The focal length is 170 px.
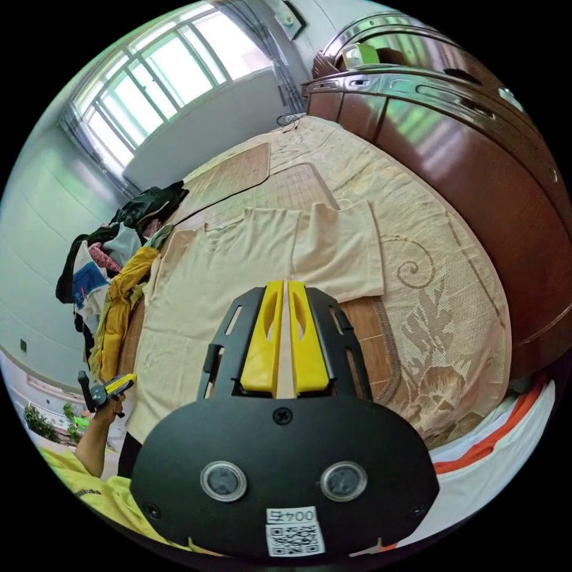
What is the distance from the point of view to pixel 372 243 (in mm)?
281

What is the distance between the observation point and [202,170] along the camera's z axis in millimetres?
990

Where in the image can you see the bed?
(452,310)

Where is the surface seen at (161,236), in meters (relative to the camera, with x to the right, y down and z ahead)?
(-0.575, -0.255, 0.632)

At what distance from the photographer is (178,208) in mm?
776

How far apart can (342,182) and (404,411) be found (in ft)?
1.686

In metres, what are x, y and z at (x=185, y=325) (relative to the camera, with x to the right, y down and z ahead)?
(-0.252, 0.087, 0.373)

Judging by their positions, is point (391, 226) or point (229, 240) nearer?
point (391, 226)

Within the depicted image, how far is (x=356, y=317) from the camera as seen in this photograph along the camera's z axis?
247mm

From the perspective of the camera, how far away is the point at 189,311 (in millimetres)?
387

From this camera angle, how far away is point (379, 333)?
0.222 m

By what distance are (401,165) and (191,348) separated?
63.4cm

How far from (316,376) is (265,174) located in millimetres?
727

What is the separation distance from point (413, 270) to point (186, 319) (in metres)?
0.496

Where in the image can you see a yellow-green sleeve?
(89, 488)

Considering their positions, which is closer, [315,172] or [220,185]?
[315,172]

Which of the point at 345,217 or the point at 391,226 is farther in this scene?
the point at 345,217

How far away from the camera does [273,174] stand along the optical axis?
560 millimetres

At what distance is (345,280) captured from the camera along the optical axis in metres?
0.277
